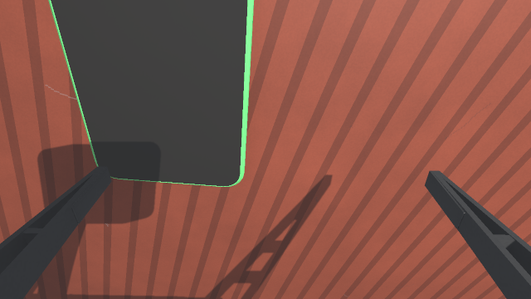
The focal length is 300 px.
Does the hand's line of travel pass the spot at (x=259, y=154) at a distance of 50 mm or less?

Yes.

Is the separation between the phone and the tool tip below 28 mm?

No.

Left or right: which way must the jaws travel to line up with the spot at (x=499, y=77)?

Right.

